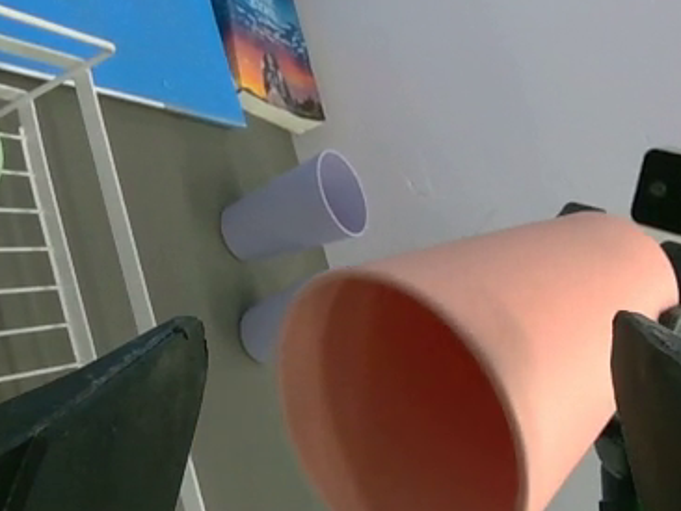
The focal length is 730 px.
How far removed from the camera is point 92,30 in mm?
637

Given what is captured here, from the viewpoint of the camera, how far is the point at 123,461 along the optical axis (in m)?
0.111

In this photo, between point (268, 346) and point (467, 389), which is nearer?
point (467, 389)

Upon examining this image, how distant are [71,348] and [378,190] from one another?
47.1cm

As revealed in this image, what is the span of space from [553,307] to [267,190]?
0.544m

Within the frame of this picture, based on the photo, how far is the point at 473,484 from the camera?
0.687 feet

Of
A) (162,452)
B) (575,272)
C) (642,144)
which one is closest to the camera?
(162,452)

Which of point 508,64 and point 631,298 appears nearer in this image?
point 631,298

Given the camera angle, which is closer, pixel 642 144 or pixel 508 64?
pixel 642 144

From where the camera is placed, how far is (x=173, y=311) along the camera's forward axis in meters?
0.638

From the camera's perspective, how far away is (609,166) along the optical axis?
0.785m

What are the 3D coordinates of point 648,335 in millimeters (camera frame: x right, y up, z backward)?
(53, -14, -122)

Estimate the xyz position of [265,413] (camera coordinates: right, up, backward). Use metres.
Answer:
(-0.070, -0.150, -0.701)

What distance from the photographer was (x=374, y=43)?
0.916 m

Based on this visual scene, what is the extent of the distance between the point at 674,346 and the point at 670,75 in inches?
29.01

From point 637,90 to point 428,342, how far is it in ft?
2.104

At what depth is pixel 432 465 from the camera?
0.219 meters

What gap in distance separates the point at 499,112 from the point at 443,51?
0.106 metres

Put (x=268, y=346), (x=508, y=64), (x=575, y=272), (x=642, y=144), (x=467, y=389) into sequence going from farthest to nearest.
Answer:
(x=508, y=64)
(x=642, y=144)
(x=268, y=346)
(x=467, y=389)
(x=575, y=272)

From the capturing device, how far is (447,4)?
0.871 m

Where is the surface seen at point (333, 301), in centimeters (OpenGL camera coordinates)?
(-0.2, -1.3, -21.0)

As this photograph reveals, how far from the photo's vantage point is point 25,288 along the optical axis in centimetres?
51.3

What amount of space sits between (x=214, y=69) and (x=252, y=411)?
358 millimetres
